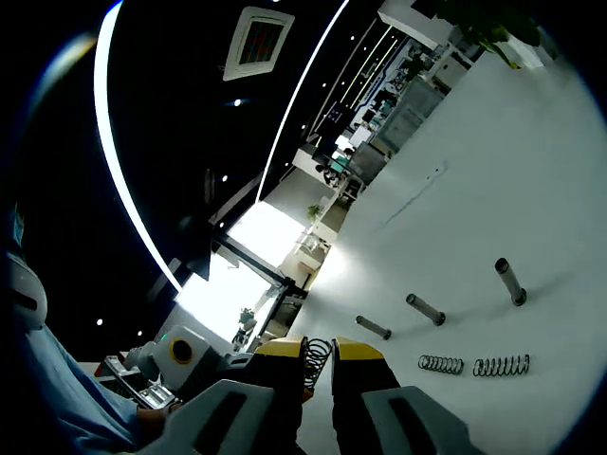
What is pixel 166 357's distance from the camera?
0.14 metres

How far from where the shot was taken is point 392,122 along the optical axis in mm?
887

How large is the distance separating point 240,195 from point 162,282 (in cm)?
262.0

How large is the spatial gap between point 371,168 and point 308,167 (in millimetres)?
3127

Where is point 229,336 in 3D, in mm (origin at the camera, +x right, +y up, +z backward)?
(-1800, -2033, -3823)

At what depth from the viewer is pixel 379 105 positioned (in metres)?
4.54

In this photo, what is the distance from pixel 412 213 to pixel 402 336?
299 millimetres

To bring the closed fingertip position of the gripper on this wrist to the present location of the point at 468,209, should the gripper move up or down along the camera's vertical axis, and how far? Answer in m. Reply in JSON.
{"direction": "up", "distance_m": 0.115}

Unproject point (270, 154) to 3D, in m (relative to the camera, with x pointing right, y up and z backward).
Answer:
(-0.957, 2.022, -4.262)

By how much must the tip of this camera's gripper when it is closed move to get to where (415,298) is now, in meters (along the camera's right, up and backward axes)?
(0.104, 0.004, -0.060)

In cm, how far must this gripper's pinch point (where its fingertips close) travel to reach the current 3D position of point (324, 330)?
39.6

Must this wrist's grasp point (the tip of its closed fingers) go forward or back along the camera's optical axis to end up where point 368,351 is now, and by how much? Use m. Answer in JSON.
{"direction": "back", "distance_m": 0.040}

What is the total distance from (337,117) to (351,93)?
368.7cm

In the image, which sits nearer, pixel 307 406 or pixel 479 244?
pixel 479 244

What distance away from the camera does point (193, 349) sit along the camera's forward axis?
0.531ft

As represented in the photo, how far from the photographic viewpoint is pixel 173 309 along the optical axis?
366.4 cm

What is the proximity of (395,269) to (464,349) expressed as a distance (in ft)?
0.78

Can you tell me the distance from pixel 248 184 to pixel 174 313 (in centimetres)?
349.8

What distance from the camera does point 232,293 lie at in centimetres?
414.7

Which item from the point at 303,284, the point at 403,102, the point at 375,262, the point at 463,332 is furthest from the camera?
the point at 303,284

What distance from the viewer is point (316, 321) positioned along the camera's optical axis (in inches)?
23.02

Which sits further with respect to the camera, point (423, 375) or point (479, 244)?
point (479, 244)

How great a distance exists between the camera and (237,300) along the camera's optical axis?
4118 mm

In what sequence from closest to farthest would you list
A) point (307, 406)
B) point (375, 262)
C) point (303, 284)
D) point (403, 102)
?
point (307, 406)
point (375, 262)
point (403, 102)
point (303, 284)

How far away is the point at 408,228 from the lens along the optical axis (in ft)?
1.34

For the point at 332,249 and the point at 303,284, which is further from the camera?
the point at 303,284

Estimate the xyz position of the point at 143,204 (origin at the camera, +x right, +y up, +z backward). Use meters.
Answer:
(-2.476, 0.569, -2.157)
